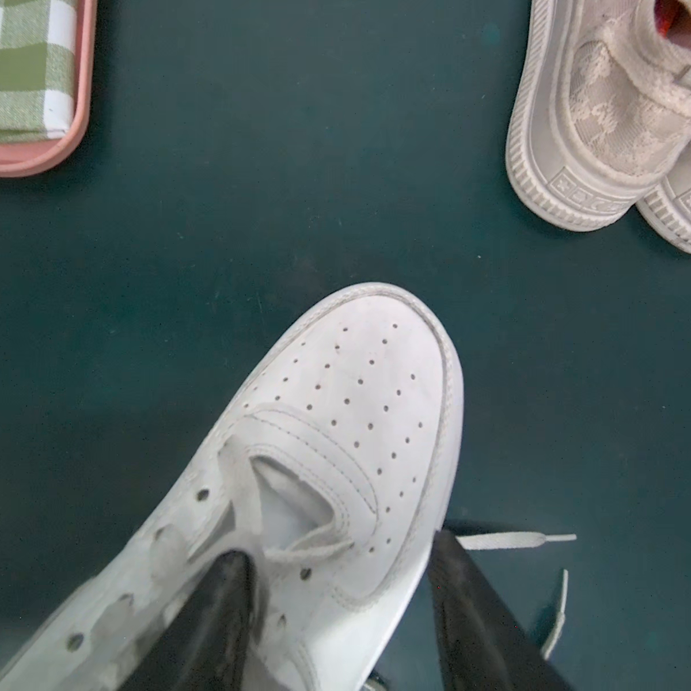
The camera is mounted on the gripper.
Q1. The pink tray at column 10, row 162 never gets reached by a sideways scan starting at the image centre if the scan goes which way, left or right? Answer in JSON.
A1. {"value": "right"}

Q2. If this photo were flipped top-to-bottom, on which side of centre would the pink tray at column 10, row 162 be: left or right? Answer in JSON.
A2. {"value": "left"}

